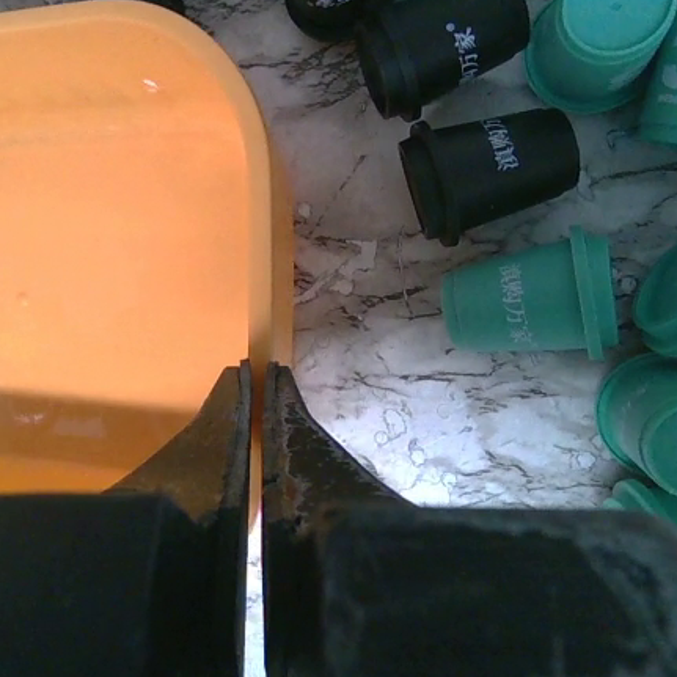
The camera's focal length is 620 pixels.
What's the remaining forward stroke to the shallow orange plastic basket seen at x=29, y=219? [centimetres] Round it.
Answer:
10
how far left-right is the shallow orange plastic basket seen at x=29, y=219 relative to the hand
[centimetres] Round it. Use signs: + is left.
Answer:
9
